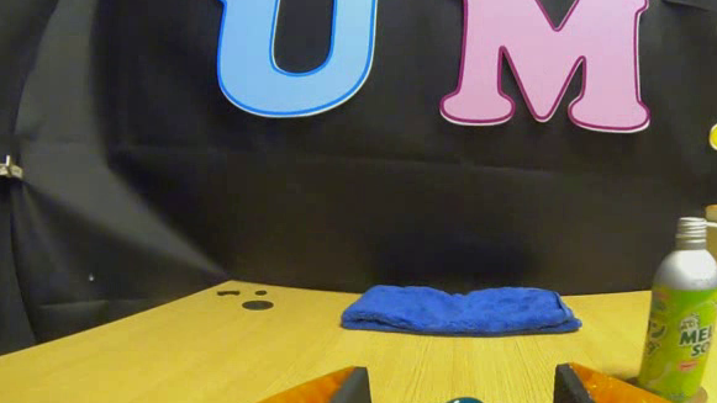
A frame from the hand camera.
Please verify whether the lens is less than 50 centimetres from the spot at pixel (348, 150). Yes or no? No
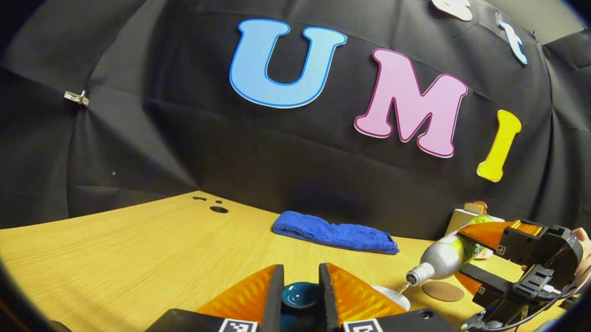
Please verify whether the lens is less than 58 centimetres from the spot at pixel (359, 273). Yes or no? Yes
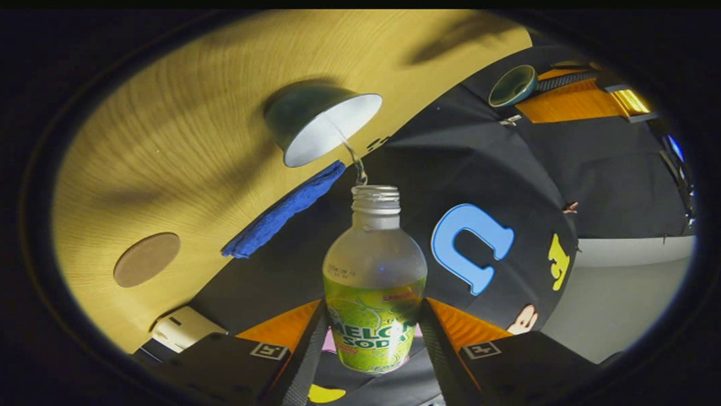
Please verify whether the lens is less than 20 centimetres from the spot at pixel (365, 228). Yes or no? Yes
